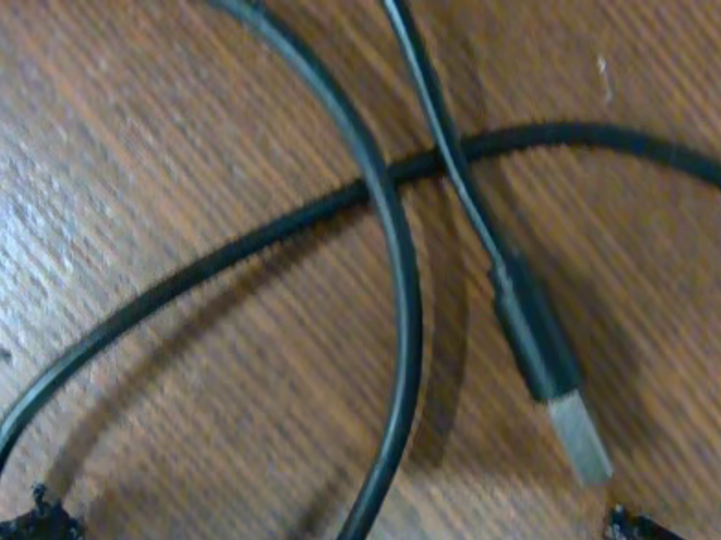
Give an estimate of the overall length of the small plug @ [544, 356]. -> 3.9 cm
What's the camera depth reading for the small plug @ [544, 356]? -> 8.9 cm
